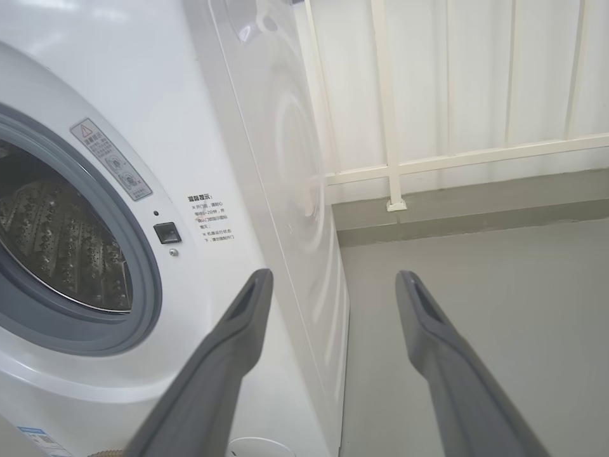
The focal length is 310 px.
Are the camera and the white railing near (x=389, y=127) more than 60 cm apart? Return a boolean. True
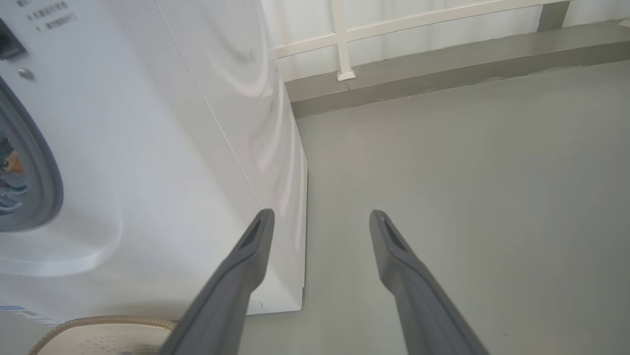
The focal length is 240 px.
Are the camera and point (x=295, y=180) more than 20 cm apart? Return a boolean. True
